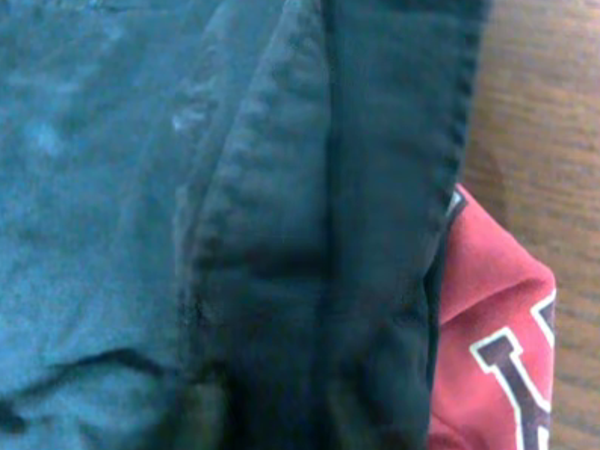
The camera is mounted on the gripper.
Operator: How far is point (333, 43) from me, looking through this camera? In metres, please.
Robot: 0.146
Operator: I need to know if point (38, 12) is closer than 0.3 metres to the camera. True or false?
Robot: True
